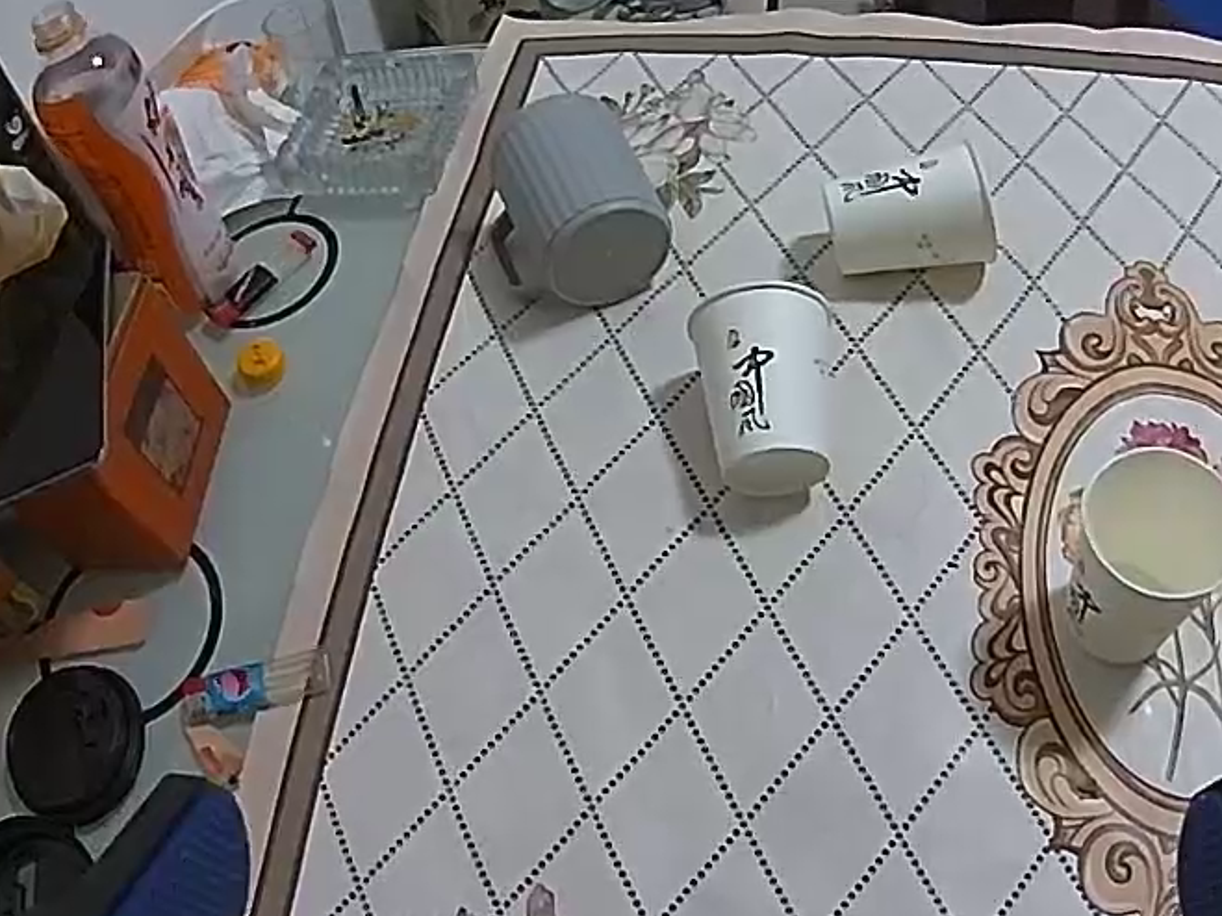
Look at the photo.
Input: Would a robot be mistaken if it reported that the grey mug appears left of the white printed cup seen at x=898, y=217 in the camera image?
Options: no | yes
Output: no
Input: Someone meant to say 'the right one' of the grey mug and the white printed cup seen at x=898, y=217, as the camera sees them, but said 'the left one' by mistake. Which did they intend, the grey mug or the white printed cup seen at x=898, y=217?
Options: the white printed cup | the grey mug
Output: the white printed cup
